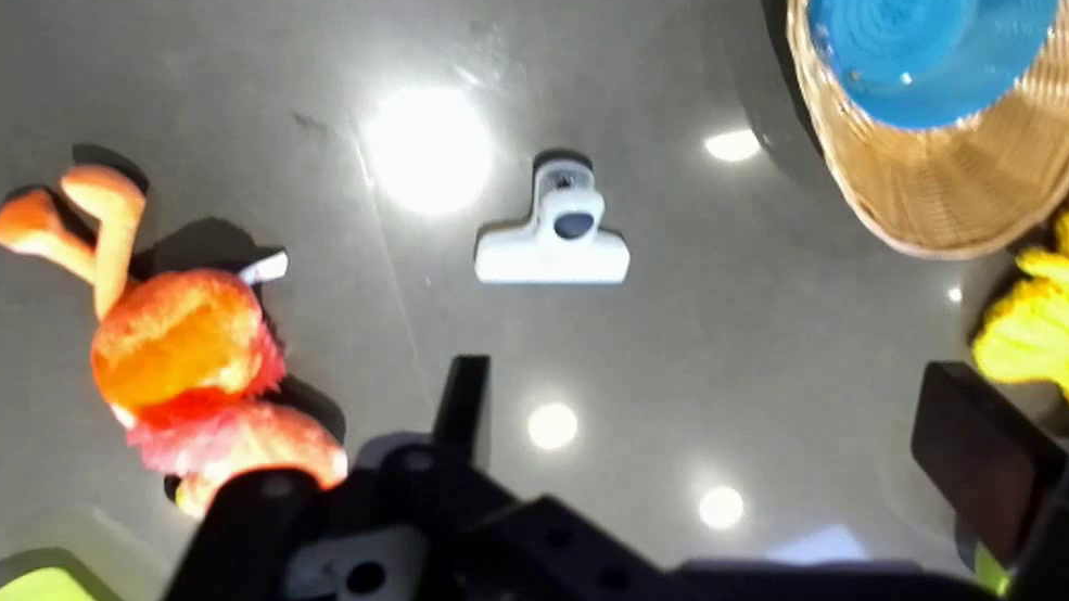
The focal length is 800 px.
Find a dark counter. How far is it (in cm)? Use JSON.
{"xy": [692, 329], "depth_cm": 50.7}
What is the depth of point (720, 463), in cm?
56.2
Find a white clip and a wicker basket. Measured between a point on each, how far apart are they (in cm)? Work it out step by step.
White clip: pixel (552, 248), depth ~ 43.7 cm
Wicker basket: pixel (962, 197), depth ~ 46.0 cm
Offset in the image plane ~ 23.8 cm
Depth offset = 46.0 - 43.7 = 2.3 cm
Distance = sqrt(offset in the image plane**2 + depth offset**2) = sqrt(23.8**2 + 2.3**2) = 23.9 cm
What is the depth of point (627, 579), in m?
0.085
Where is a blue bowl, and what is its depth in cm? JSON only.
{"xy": [910, 13], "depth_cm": 43.0}
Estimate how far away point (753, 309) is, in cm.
51.0
